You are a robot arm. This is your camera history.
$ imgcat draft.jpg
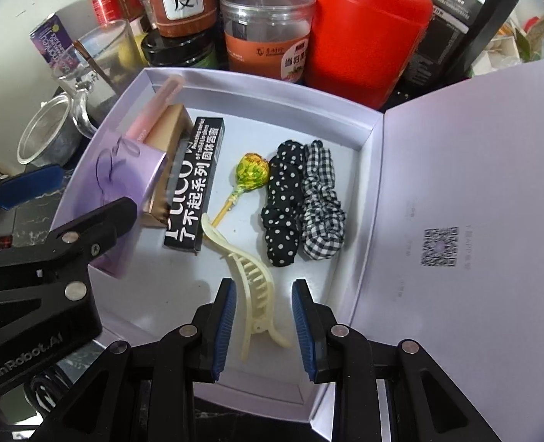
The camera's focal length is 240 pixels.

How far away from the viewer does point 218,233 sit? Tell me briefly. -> 17.2 centimeters or so.
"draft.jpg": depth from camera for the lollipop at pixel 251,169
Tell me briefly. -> 17.5 centimeters from the camera.
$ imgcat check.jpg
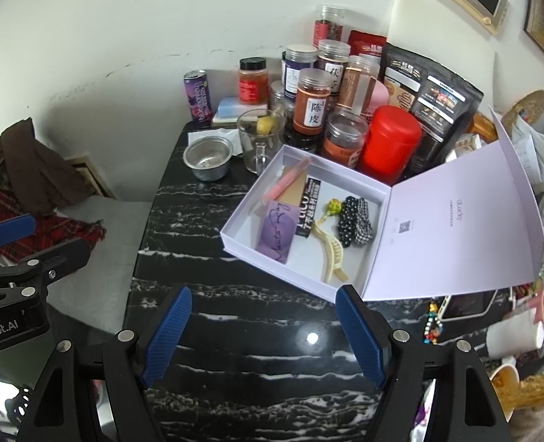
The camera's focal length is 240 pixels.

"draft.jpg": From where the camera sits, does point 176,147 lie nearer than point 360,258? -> No.
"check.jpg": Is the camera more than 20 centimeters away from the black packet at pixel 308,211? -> Yes.
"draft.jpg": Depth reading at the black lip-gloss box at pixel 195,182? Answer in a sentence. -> I'd estimate 17.5 centimeters.
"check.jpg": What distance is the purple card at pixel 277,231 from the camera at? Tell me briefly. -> Maybe 36.2 centimeters.
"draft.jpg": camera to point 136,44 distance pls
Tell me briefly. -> Depth: 15.4 centimeters.
